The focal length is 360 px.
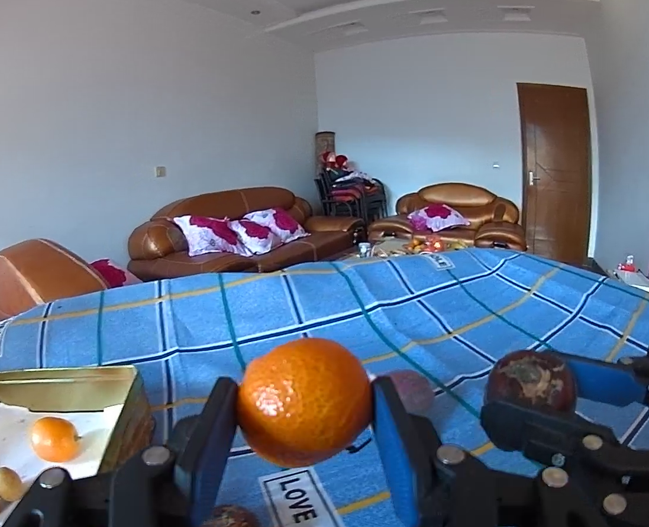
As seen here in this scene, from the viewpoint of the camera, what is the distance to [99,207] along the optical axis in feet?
7.399

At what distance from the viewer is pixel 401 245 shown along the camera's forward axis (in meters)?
2.324

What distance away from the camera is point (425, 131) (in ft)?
13.273

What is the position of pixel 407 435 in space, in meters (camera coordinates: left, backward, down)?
(-0.022, -0.083, 0.044)

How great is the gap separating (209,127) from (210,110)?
17.5 cm

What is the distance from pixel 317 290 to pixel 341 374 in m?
0.334

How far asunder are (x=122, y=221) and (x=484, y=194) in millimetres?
3470

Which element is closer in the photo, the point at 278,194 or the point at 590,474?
the point at 590,474

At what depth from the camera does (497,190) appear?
150.23 inches

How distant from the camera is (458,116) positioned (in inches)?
151.14

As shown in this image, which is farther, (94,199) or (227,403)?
(94,199)

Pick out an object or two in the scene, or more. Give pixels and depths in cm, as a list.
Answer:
- blue checked cloth (433, 305): 44.0 cm
- orange (304, 400): 9.7 cm

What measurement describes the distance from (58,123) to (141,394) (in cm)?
258.5

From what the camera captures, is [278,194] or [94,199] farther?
[278,194]

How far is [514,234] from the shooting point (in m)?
3.102

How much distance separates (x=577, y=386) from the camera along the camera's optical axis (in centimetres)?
12.8

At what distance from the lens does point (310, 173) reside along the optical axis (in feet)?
14.825

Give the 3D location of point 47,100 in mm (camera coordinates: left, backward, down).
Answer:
(1857, -1745, -1182)
